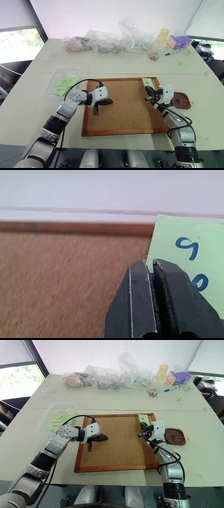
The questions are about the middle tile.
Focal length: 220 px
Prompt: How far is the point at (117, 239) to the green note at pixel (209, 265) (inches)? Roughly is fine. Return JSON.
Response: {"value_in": 3}

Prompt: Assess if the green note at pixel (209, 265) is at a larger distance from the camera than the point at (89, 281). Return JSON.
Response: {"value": false}

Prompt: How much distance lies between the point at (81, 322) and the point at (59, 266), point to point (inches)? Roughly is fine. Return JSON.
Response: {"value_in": 2}

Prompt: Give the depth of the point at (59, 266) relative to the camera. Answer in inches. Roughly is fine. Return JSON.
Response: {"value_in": 7}

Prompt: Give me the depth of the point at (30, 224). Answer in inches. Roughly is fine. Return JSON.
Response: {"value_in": 9}

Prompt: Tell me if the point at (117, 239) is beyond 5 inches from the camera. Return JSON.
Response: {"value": true}

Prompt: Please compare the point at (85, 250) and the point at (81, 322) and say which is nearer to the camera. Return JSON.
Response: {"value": "point at (81, 322)"}

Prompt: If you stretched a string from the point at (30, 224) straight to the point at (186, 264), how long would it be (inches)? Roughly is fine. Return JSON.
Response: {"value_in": 7}

